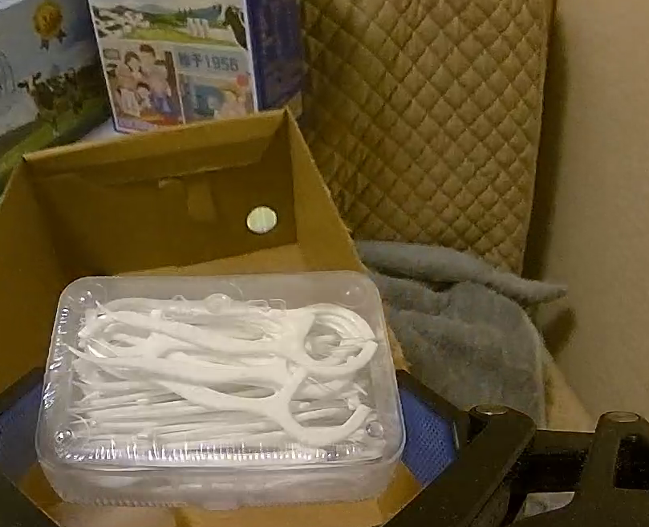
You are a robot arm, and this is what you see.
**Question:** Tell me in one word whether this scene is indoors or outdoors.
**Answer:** Indoors

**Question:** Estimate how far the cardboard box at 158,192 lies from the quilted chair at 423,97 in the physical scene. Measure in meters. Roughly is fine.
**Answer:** 0.42 metres

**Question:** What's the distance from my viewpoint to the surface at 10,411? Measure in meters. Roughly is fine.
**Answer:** 0.10 metres

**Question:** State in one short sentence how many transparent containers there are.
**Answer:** There is one transparent container.

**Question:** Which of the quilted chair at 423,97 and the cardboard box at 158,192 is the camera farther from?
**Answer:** the quilted chair

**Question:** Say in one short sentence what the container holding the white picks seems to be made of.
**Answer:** It seems to be made of clear plastic.

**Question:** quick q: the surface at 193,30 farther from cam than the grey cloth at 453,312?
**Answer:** nope

